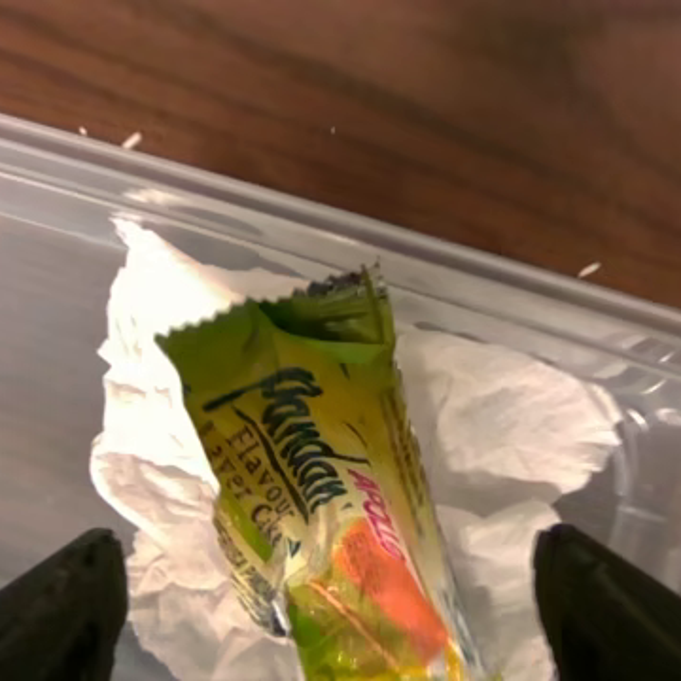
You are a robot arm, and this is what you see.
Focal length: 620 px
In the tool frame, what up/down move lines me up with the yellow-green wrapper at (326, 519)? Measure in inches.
down: 1.1 in
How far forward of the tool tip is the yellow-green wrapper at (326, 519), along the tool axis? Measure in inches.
1.5 in
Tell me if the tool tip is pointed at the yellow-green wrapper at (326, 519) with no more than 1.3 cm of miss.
no
